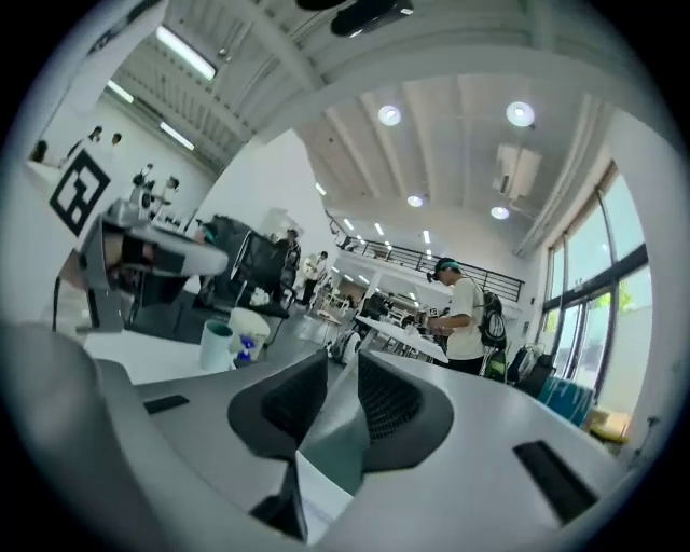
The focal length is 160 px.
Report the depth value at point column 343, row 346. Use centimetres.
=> approx. 188 centimeters
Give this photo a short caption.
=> A fisheye view past gripper fingers into a bright white workshop where people stand among tables and equipment.
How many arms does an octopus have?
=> Eight
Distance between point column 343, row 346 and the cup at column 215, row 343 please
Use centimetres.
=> approx. 176 centimeters
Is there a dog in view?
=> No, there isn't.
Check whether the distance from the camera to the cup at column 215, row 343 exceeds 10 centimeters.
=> yes
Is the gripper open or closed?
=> Slightly open
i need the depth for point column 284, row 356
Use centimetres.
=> approx. 158 centimeters
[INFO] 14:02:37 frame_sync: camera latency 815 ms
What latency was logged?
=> The logged camera latency was 815 ms.
